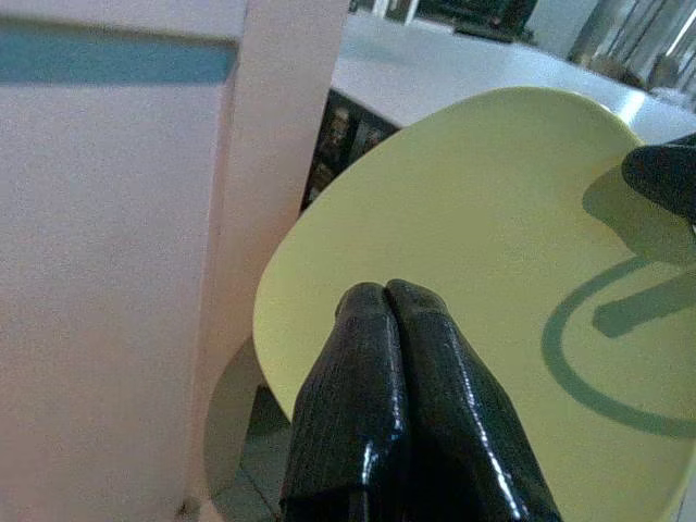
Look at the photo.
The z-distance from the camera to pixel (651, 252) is 21 cm.
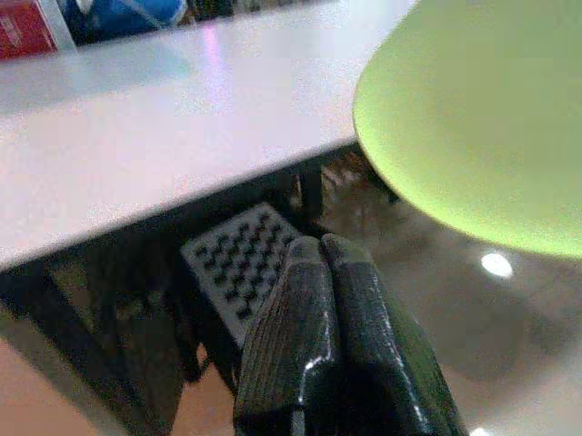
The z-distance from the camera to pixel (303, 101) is 36 cm.
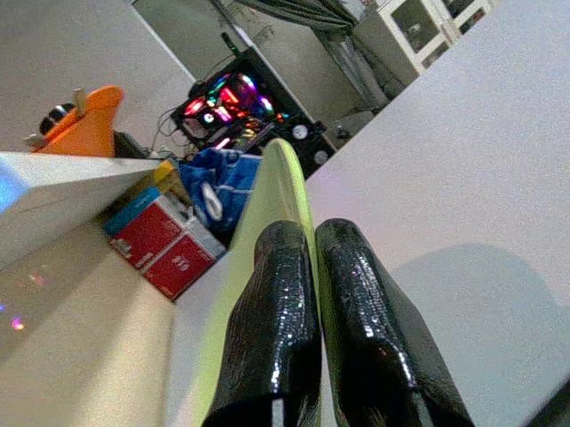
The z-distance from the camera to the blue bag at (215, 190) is 96 cm.
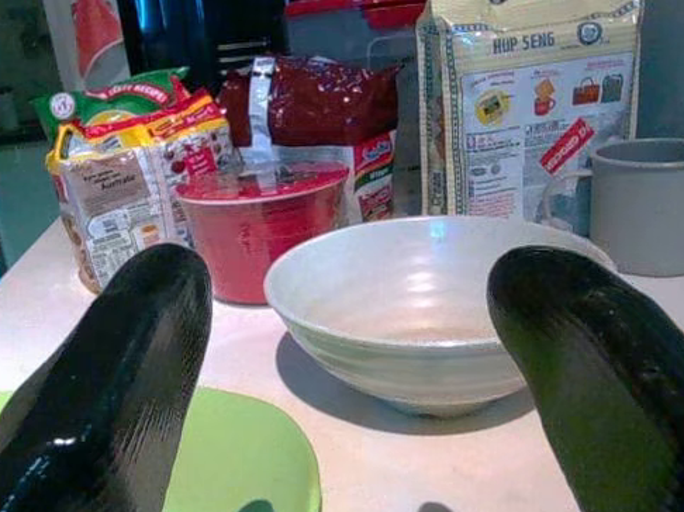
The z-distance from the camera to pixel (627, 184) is 38 cm.
